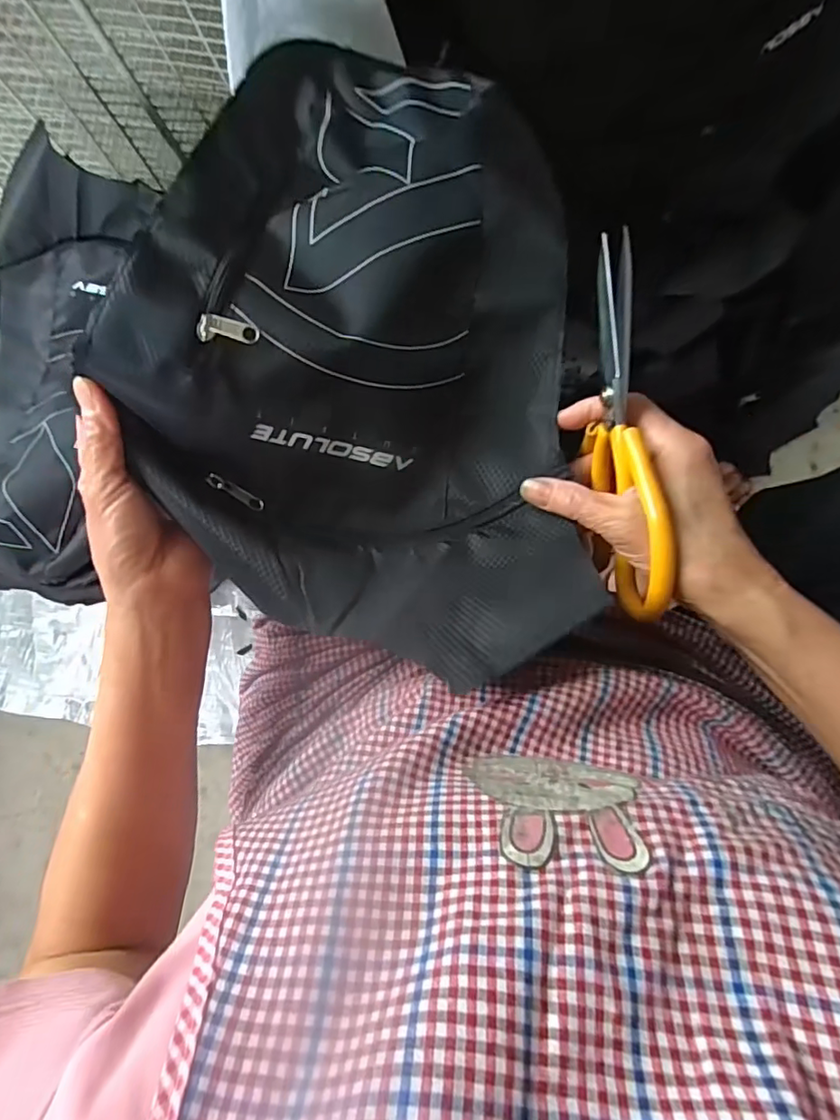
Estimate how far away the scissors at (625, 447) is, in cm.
30.6
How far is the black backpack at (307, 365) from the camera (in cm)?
31.8
